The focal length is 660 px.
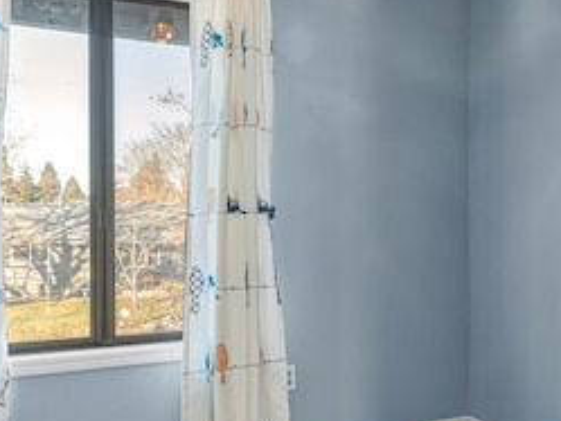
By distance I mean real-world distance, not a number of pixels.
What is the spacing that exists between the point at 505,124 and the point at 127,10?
6.68 ft

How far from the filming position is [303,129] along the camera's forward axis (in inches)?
136

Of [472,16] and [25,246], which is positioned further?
[472,16]

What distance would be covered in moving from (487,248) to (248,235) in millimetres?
1415

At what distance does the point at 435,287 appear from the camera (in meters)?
3.75

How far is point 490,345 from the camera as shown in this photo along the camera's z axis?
3627 millimetres

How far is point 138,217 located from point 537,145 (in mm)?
2043

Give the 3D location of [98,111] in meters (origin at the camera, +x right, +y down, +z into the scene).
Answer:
(-0.82, -0.46, 3.21)

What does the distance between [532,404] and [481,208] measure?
1.12 metres

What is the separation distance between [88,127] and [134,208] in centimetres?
43

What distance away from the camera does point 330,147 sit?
3521mm

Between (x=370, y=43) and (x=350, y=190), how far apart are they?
0.82 meters

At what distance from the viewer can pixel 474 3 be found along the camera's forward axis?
381cm

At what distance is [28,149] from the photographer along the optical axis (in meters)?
3.14

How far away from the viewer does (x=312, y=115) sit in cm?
348

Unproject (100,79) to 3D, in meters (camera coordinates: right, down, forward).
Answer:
(-0.82, -0.61, 3.22)

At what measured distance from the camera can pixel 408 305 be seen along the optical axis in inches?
145

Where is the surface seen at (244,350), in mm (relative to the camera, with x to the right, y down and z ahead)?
(-155, 663, 3182)

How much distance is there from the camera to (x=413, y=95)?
12.2ft

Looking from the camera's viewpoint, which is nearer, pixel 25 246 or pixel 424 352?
pixel 25 246
